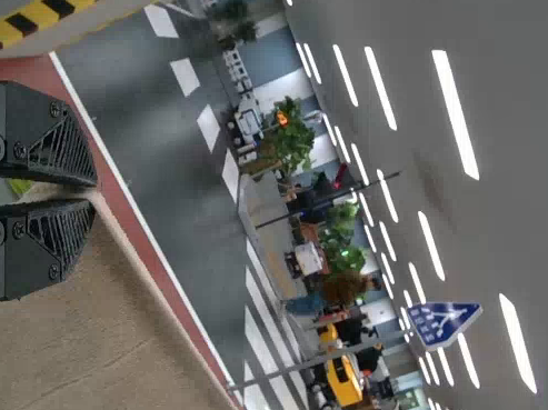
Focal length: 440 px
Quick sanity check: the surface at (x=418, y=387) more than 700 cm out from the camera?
Yes.

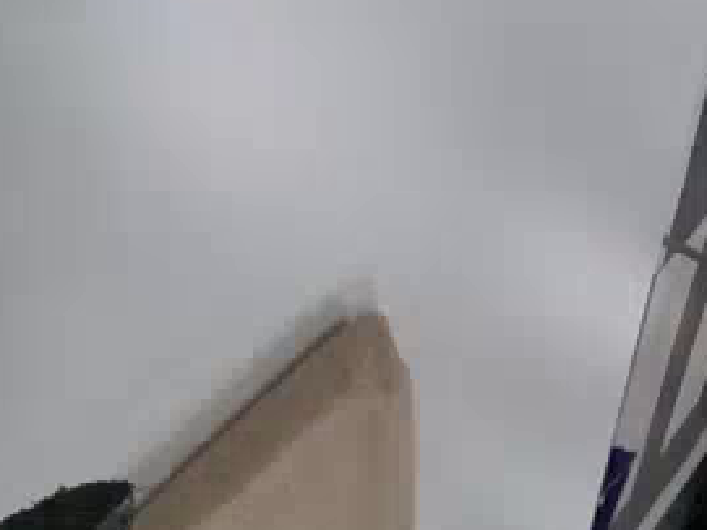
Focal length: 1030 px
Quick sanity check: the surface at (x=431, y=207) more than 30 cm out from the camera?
Yes.

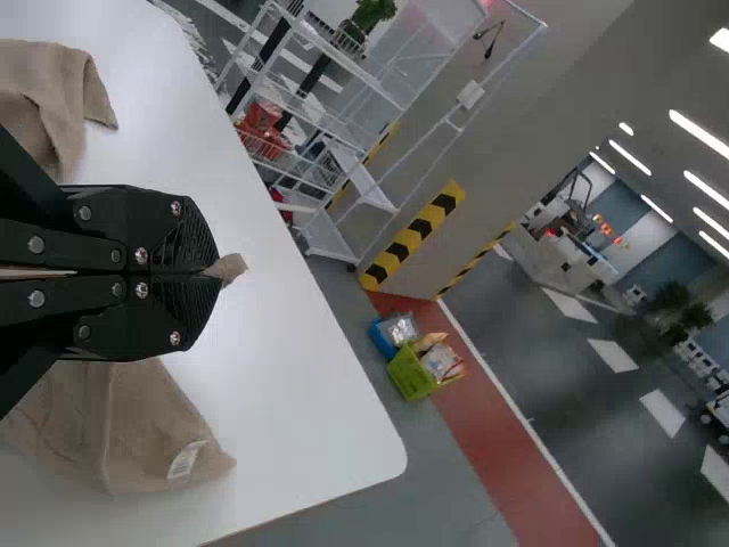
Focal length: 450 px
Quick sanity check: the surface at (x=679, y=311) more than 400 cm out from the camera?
Yes.

